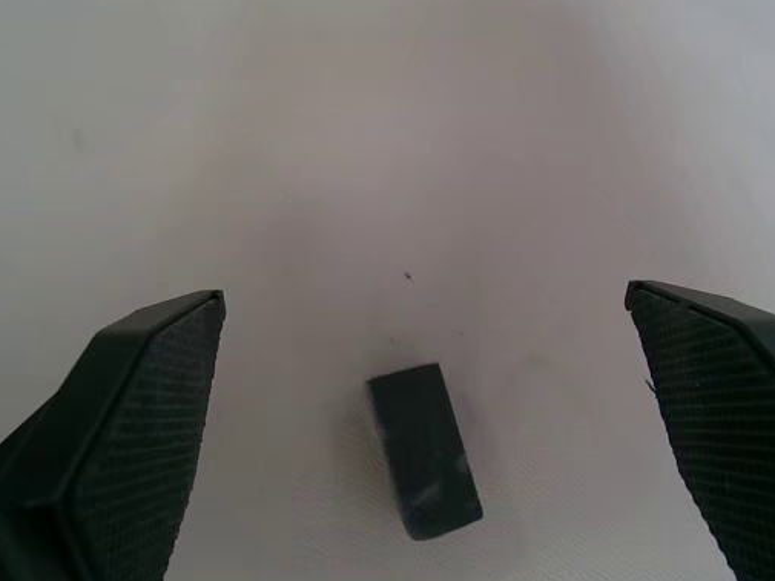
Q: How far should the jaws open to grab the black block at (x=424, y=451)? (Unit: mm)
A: 15 mm.
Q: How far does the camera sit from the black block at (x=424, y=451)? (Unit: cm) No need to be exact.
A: 11 cm.
